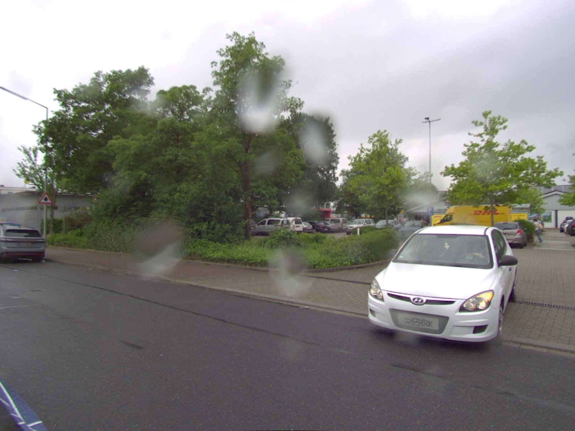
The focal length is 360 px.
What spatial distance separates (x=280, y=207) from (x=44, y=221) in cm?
2661

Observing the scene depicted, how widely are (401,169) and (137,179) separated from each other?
756 inches

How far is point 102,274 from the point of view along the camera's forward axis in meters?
12.0

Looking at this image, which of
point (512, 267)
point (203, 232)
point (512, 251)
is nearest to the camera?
point (512, 267)

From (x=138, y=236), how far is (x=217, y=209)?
14.0ft

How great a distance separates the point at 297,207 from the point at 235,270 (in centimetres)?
3388

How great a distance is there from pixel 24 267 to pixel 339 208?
45574 mm

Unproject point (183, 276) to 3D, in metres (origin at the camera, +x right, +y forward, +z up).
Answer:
(-3.11, 10.77, -1.76)

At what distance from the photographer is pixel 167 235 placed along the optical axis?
47.9ft

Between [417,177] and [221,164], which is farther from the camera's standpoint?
[417,177]

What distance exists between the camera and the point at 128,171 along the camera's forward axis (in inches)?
636

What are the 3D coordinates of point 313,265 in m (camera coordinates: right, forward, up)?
(0.75, 10.50, -1.43)

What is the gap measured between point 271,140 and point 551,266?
10.5 meters

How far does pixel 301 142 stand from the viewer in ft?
51.3

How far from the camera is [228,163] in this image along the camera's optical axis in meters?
15.3

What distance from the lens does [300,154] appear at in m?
16.6

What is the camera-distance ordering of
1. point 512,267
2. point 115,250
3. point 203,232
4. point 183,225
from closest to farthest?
point 512,267 → point 203,232 → point 183,225 → point 115,250

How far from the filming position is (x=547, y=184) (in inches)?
944

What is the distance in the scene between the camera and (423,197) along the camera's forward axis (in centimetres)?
2742

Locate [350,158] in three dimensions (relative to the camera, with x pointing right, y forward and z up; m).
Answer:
(5.24, 29.63, 4.62)

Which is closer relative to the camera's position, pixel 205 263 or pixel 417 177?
pixel 205 263

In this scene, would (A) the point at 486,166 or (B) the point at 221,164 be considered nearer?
(B) the point at 221,164

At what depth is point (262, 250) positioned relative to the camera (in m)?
12.5
